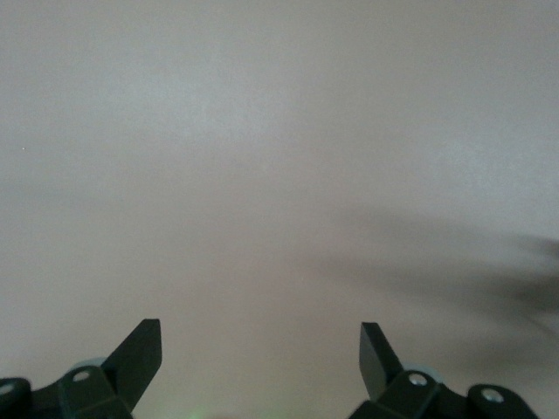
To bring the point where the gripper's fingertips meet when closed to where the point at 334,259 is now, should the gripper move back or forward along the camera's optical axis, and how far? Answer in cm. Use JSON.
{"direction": "forward", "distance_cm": 44.8}

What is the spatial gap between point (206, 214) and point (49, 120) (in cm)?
32.8

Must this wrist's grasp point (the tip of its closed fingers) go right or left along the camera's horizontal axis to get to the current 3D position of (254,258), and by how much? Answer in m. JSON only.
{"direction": "left", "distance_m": 0.040}

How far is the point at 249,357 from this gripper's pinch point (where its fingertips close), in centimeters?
53.4

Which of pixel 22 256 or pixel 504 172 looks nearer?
pixel 504 172

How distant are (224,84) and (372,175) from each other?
0.299 meters

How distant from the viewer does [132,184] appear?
612mm

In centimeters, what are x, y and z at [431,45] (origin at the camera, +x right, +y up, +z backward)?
(24.6, 27.5, -55.1)

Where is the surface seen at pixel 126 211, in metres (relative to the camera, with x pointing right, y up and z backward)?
(-0.287, 0.003, -0.620)

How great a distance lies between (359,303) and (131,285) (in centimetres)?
43.0

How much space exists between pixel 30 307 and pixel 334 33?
0.761 m

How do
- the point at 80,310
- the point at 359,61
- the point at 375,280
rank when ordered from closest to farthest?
the point at 359,61, the point at 375,280, the point at 80,310

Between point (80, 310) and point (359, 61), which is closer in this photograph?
point (359, 61)

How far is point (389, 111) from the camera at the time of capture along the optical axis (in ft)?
1.869

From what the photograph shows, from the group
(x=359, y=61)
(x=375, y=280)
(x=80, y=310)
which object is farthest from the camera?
(x=80, y=310)

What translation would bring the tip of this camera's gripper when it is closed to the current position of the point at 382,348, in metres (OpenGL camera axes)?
(0.047, 0.012, 0.040)

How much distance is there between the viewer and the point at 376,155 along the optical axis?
582 mm

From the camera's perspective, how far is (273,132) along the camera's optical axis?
1.920 ft

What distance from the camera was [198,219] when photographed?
2.017ft

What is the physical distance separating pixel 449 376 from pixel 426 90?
1.719ft

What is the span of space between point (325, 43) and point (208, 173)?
296 mm

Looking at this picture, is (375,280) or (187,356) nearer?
(375,280)

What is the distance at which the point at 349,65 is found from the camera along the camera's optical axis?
0.562m

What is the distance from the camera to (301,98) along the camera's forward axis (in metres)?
0.574

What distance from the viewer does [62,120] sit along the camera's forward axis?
0.601 metres

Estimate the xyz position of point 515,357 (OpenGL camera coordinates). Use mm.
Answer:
(431, -267, -620)

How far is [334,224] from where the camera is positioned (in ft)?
1.979
